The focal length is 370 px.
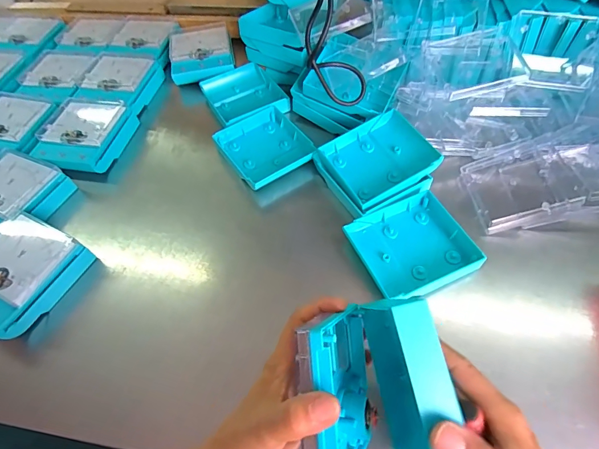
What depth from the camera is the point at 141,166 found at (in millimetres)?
529

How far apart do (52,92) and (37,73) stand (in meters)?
0.074

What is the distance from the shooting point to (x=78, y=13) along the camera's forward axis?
0.685 m

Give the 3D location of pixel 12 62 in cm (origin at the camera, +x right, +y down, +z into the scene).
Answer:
(-48.3, -27.2, 62.5)

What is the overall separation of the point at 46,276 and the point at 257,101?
1.225ft

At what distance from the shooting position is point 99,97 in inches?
22.14

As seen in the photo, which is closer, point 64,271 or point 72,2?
point 64,271

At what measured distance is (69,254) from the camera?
0.400m

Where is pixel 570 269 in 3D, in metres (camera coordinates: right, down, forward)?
(0.290, 0.048, 0.387)

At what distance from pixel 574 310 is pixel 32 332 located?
0.556 m

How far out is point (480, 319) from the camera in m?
0.355

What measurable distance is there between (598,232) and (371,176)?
0.267 meters

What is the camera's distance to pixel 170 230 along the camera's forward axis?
0.449m

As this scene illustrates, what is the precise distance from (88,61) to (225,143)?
279mm

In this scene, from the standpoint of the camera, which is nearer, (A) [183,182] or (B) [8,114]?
(A) [183,182]

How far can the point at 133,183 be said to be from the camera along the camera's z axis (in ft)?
1.634

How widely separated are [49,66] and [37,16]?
0.229 meters

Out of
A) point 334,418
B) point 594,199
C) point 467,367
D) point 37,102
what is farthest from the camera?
point 37,102

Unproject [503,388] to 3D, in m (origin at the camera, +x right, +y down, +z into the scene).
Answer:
(0.180, 0.145, 0.320)

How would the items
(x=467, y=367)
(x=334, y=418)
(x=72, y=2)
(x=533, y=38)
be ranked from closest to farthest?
(x=334, y=418), (x=467, y=367), (x=533, y=38), (x=72, y=2)

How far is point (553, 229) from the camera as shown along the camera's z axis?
1.361ft

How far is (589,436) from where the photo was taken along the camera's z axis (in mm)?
298

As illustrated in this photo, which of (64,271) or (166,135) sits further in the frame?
(166,135)
